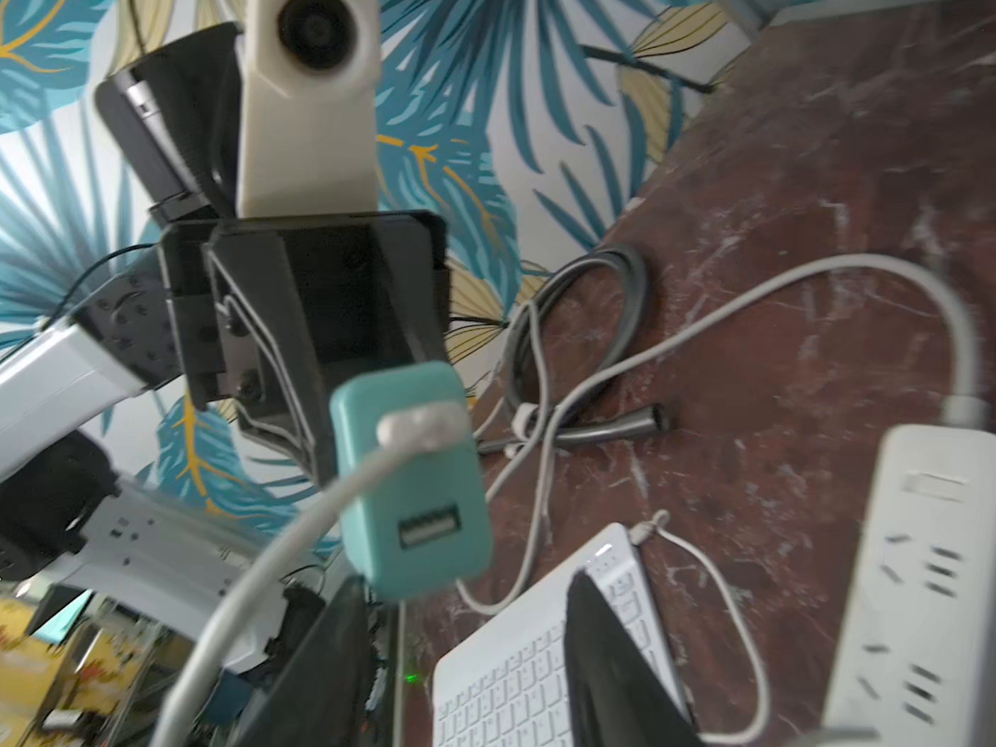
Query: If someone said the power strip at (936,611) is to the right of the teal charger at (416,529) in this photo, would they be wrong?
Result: no
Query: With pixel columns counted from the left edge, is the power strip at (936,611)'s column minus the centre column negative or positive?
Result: positive
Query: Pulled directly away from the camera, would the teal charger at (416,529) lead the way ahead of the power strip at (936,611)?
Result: no
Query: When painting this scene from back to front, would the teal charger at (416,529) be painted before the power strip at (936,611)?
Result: no
